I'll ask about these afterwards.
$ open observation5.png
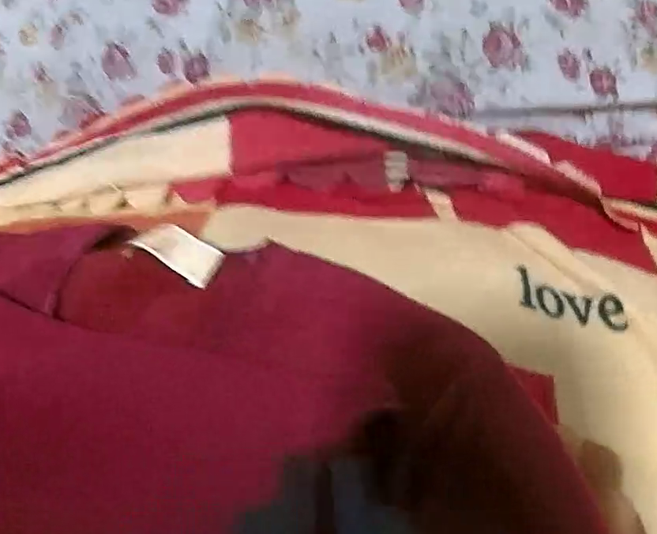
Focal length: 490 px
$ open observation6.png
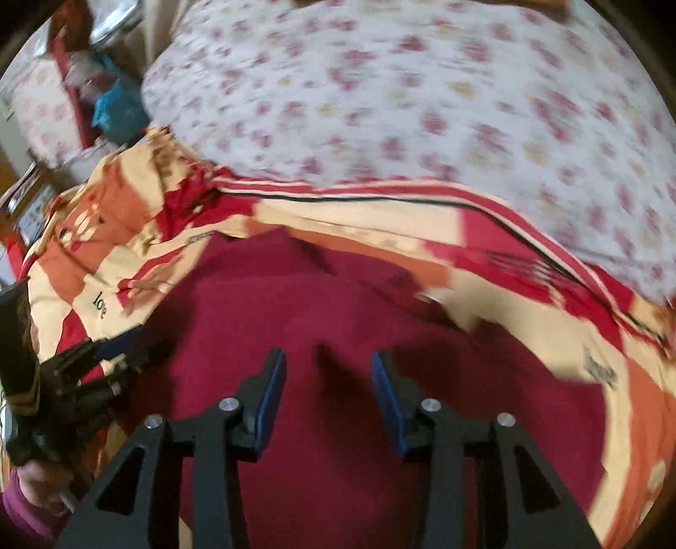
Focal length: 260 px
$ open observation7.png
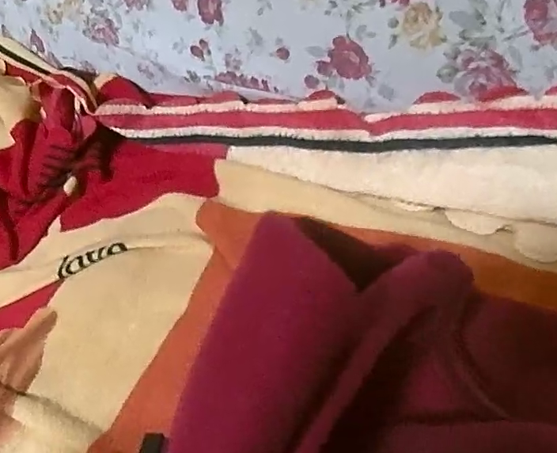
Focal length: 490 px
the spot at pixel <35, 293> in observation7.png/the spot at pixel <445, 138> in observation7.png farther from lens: the spot at pixel <35, 293> in observation7.png
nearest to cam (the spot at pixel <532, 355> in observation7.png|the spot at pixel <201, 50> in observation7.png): the spot at pixel <532, 355> in observation7.png
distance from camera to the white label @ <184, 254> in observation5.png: 21 cm
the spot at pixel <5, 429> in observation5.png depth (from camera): 14 cm
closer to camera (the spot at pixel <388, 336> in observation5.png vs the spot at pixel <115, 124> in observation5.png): the spot at pixel <388, 336> in observation5.png
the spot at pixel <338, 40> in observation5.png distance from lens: 28 cm
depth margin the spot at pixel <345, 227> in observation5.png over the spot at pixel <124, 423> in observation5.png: 11 cm
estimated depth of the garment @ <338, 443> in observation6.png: 12 cm
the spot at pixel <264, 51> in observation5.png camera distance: 29 cm
